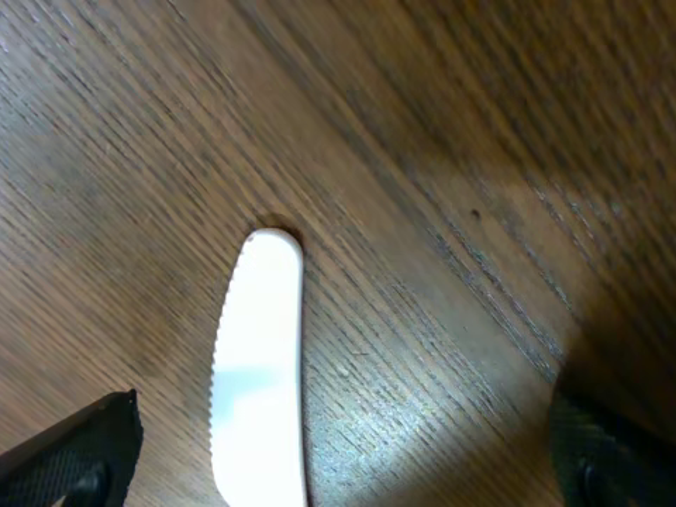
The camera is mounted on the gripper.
A string stretched from point (204, 290) to point (230, 147) would measure 0.029 m.
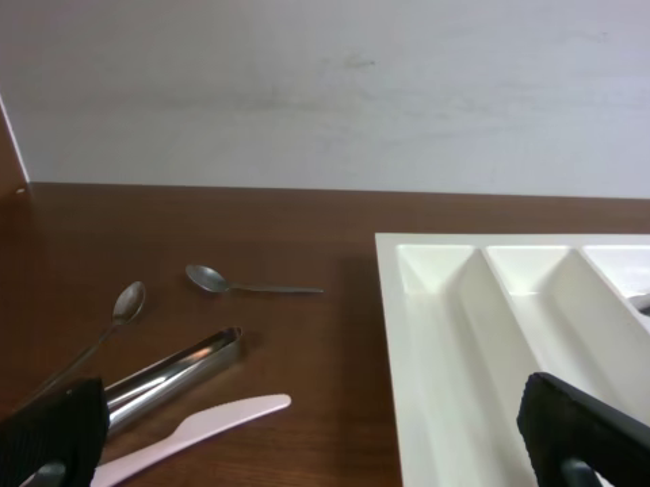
A string stretched from point (22, 145) to point (538, 89) would measure 0.730 m.
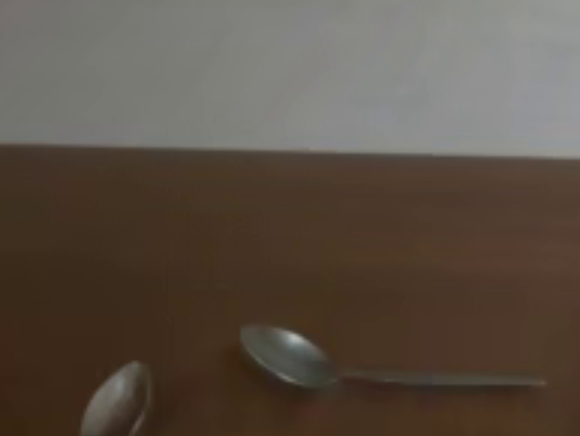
A string stretched from point (380, 148) to point (509, 205) would measure 0.120 m.
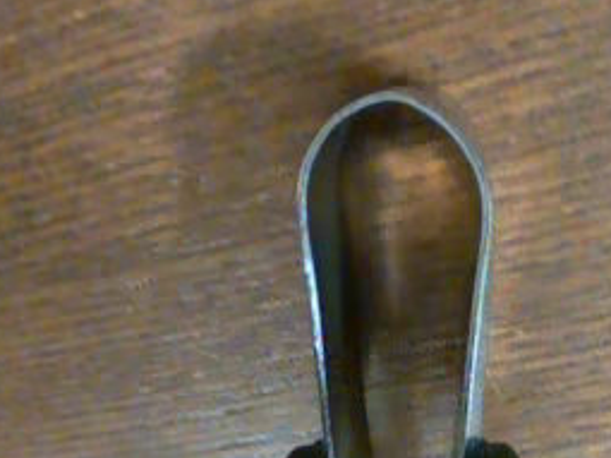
A string stretched from point (593, 221) to point (487, 380) would measure 0.025 m.
